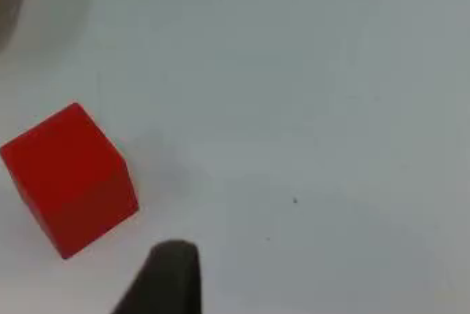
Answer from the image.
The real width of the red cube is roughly 0.049 metres.
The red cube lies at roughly 0.413 metres from the camera.
